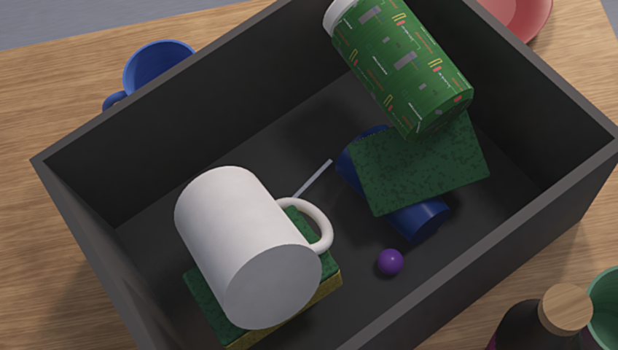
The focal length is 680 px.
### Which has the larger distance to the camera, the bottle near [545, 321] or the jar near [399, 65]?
jar

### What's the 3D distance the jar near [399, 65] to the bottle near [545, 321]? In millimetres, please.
243

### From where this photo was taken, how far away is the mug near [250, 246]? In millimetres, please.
503

